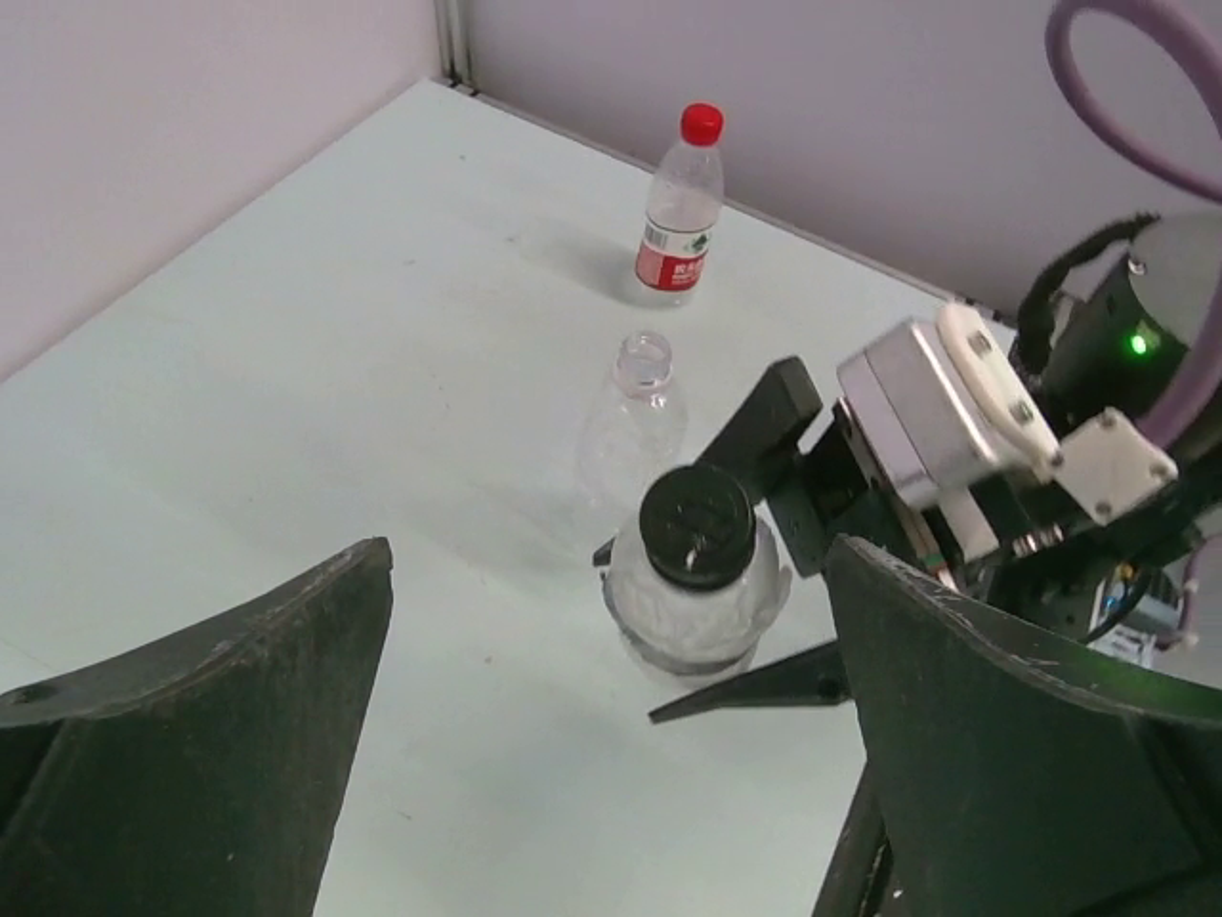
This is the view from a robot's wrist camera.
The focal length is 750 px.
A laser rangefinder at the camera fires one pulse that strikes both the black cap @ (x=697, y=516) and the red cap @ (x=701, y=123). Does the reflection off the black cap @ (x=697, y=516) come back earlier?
yes
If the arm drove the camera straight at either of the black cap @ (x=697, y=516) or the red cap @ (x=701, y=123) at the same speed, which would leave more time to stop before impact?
the red cap
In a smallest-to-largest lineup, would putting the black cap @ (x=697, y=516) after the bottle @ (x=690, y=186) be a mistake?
yes
